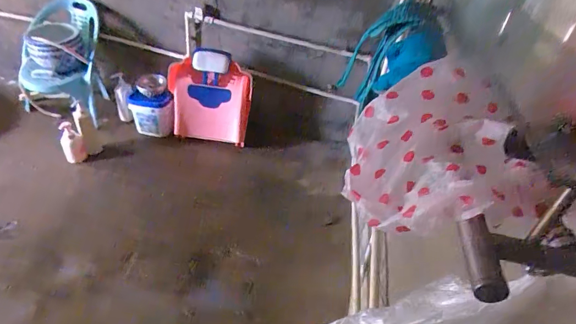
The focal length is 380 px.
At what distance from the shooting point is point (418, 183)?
29.8 centimetres

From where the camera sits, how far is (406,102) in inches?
12.88

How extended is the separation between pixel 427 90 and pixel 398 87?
0.082ft

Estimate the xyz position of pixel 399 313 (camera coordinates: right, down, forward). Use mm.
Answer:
(102, 139, 353)

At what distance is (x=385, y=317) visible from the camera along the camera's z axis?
0.362 m

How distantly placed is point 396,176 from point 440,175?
0.037 m

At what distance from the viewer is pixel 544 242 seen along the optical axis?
24.9 cm

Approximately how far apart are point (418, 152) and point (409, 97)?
0.163 feet

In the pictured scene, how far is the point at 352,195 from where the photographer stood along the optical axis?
311mm

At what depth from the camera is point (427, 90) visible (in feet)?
1.065

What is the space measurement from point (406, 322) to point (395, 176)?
13.9 centimetres

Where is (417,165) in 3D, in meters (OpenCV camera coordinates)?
(0.104, 0.003, 0.309)

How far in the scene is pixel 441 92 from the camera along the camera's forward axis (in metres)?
0.320

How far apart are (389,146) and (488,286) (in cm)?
13.4

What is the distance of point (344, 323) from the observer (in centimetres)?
40.9

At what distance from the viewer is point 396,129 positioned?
0.322 m

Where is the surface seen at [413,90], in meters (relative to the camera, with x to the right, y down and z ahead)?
(0.106, -0.061, 0.328)
